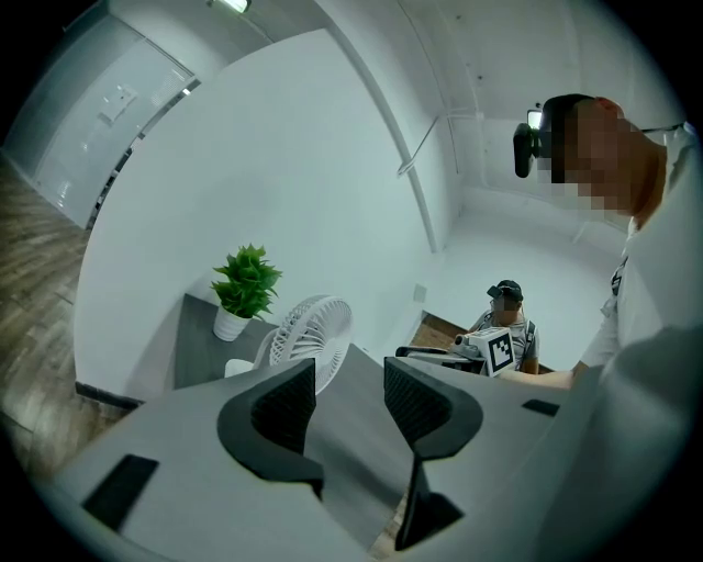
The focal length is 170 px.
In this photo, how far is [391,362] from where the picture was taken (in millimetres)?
103

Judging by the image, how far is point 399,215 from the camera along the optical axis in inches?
47.58

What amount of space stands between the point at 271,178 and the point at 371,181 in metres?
0.590

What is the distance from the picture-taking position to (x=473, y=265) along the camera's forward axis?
1.746 meters

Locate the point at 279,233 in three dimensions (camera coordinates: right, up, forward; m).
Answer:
(-0.294, 0.195, 0.658)

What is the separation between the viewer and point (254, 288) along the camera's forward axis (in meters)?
0.439

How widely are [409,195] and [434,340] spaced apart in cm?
167.3

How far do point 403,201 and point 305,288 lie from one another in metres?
0.980

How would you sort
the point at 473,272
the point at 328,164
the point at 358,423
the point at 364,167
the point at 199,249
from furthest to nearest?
the point at 473,272, the point at 364,167, the point at 328,164, the point at 199,249, the point at 358,423

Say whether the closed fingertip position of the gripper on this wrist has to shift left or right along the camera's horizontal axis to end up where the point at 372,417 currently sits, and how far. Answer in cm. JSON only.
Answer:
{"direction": "right", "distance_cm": 7.1}

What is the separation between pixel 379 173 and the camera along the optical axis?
3.028 ft

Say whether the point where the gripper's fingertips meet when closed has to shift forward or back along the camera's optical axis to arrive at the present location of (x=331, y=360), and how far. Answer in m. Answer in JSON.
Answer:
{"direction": "forward", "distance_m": 0.115}

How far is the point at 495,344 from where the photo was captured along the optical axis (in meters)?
0.200

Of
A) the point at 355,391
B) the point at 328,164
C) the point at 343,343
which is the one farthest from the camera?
the point at 328,164

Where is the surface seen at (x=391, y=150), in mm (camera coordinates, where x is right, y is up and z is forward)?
(280, 853, 921)

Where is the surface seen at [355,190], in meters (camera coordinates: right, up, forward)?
(0.033, 0.491, 0.850)

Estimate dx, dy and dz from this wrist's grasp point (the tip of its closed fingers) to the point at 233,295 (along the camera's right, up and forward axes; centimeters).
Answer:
(-33.0, 0.8, 29.7)

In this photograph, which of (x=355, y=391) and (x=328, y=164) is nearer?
(x=355, y=391)

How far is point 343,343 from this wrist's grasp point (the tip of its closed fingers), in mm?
147

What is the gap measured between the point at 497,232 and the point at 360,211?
204.0 cm

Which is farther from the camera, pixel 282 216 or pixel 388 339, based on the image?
pixel 388 339

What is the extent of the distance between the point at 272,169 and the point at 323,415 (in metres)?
0.840

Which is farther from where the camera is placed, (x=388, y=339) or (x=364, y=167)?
(x=388, y=339)

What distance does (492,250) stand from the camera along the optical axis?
1.672m

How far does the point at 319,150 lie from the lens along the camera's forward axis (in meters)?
0.629

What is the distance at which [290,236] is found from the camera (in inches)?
27.47

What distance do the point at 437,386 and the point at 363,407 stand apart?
58.7 cm
